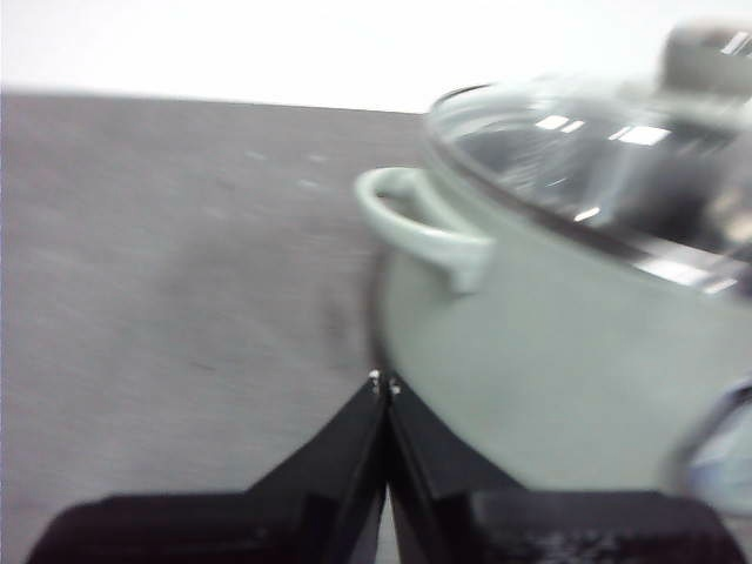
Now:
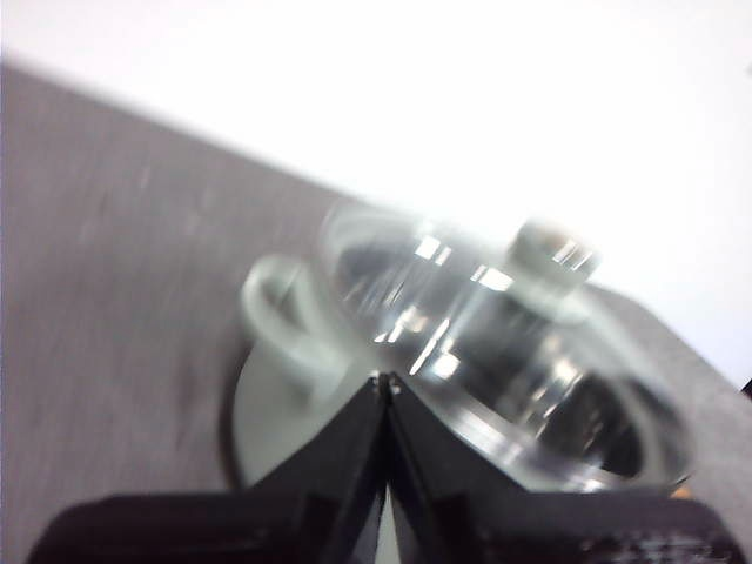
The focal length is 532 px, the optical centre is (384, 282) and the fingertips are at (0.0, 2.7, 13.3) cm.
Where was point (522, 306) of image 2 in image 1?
[691, 124]
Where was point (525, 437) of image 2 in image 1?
[740, 266]
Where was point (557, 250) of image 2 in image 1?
[725, 43]
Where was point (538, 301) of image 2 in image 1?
[712, 114]
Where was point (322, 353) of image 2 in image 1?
[460, 235]
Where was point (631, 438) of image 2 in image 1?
out of view
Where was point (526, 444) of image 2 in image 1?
[743, 274]
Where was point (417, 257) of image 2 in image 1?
[544, 131]
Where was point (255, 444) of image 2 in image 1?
[410, 348]
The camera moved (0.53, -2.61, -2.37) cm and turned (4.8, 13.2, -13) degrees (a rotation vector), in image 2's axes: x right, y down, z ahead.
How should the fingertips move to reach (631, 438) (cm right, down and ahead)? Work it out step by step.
In image 1: out of view, so can't triangulate
Estimated depth: about 31.2 cm
Right of the camera = (x - centre x) * depth / focal length = (631 - 384) * 31.2 / 532 = 14.5 cm
Down from the camera = (y - centre y) * depth / focal length = (438 - 282) * 31.2 / 532 = 9.1 cm
From the fingertips = (right, down, depth) - fingertips = (14.5, 9.1, 31.2) - (0.0, 2.7, 13.3) = (14.5, 6.4, 17.9) cm
Between the fingers? no
